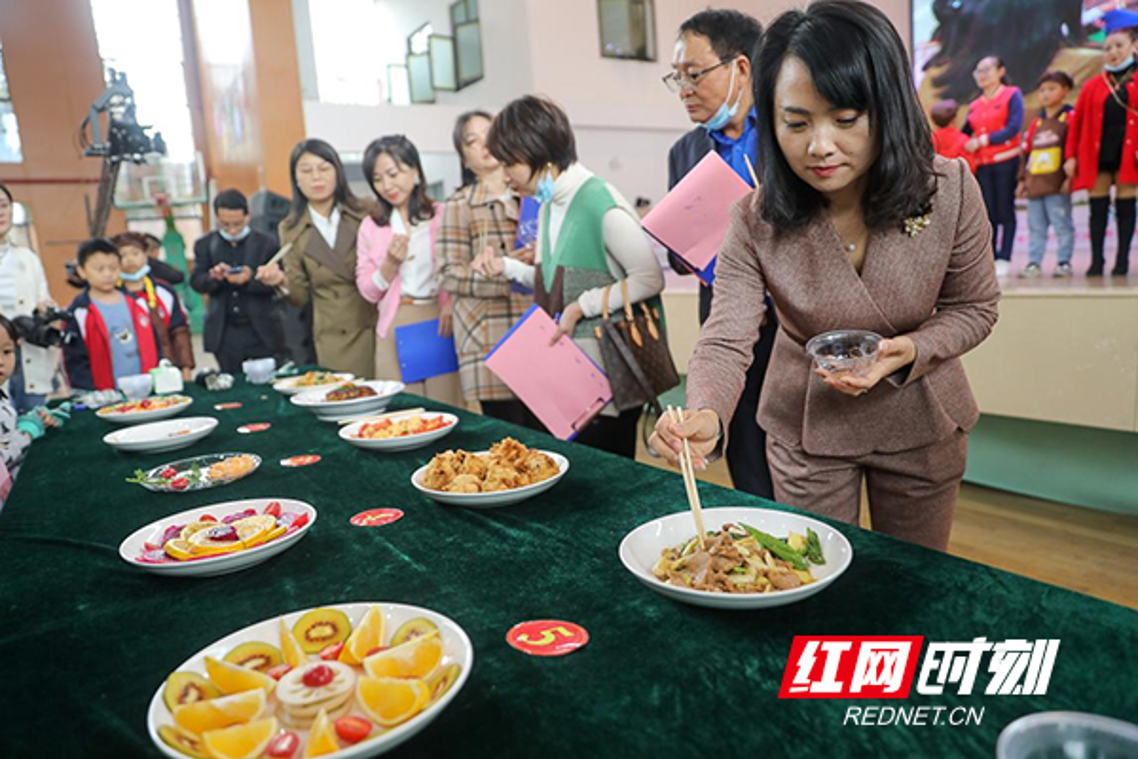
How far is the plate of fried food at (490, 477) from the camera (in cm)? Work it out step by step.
Edges: (418, 490), (566, 458)
Actual span ≈ 24.0 cm
Span in pixels = sqrt((566 - 418)^2 + (490 - 458)^2) = 151 px
Focal length ≈ 740 px
Depth = focal length * actual span / span in pixels = 740 * 24.0 / 151 = 117.6 cm
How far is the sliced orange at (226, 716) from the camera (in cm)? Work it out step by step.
Edges: (175, 724), (266, 700)
Actual span ≈ 7.5 cm
Span in pixels = sqrt((266 - 175)^2 + (724 - 700)^2) = 94 px
Depth = focal length * actual span / span in pixels = 740 * 7.5 / 94 = 59.0 cm
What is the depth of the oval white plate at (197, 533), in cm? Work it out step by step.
Edges: (119, 555), (316, 518)
Actual span ≈ 26.2 cm
Span in pixels = sqrt((316 - 119)^2 + (555 - 518)^2) = 200 px
Depth = focal length * actual span / span in pixels = 740 * 26.2 / 200 = 96.9 cm
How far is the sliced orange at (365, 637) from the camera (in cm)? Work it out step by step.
Edges: (380, 606), (343, 661)
Actual span ≈ 6.3 cm
Span in pixels = sqrt((380 - 343)^2 + (661 - 606)^2) = 66 px
Depth = focal length * actual span / span in pixels = 740 * 6.3 / 66 = 70.6 cm
